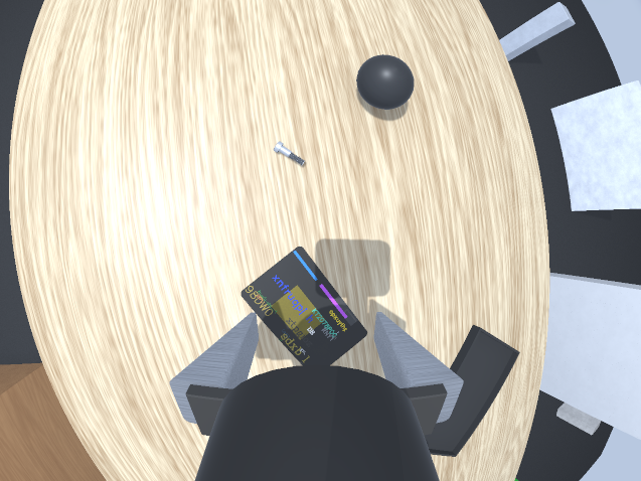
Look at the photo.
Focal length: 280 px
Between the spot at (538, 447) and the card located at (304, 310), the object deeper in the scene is the spot at (538, 447).
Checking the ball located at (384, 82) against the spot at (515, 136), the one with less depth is the ball located at (384, 82).
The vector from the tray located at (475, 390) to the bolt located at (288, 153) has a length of 28.4 cm.
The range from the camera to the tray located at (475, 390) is 23.4 cm.
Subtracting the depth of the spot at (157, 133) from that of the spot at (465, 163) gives 5.6 cm.
